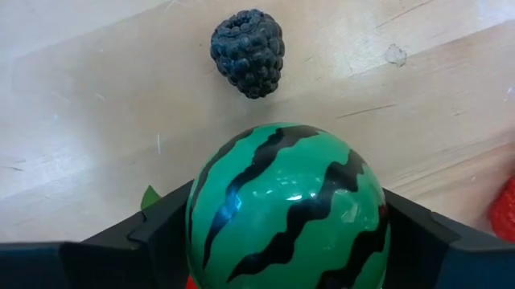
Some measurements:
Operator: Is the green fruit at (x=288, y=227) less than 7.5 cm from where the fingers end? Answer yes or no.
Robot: yes
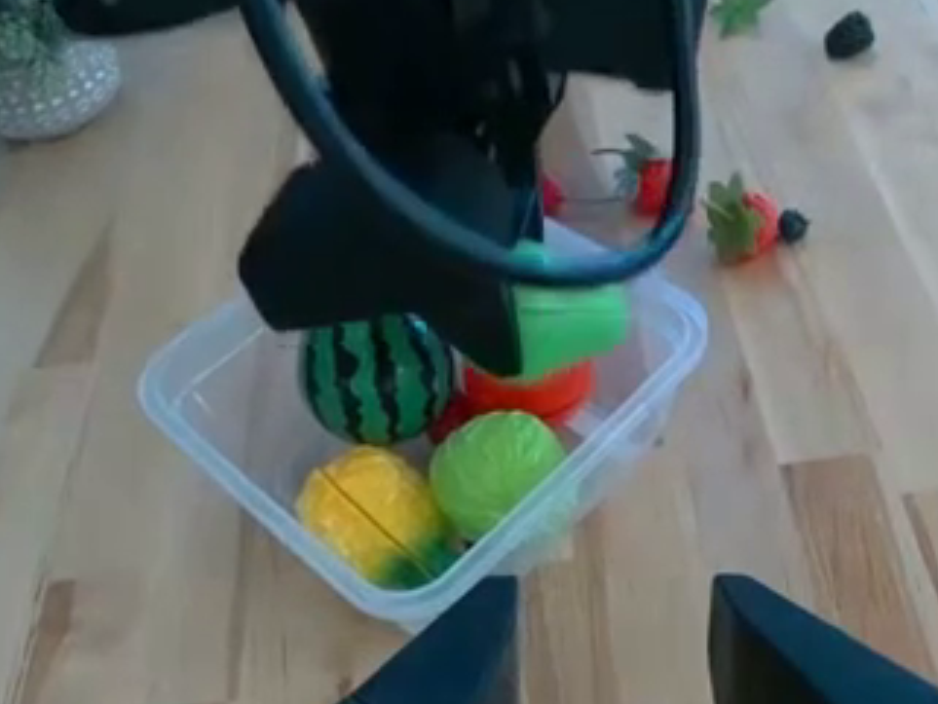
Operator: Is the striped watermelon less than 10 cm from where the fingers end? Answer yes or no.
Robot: no
